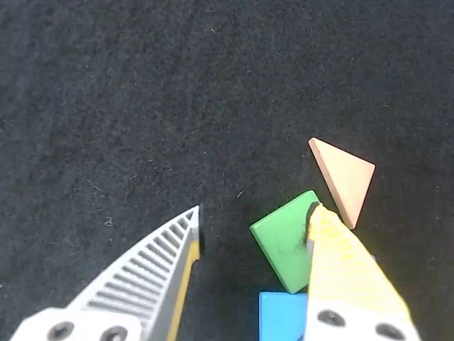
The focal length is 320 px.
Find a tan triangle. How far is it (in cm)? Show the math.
Pixel: (345, 178)
Endpoints: (328, 185), (373, 164)
Apparent size = √((373 - 328)² + (185 - 164)²) = 50 px
True size ≈ 2.7 cm
Distance from the camera = focal length · true size / apparent size = 320 · 2.7 / 50 = 17.3 cm
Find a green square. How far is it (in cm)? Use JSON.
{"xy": [280, 245], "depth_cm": 14.4}
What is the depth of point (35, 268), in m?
0.146
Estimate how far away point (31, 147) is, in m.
0.157
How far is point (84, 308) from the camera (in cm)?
7.9
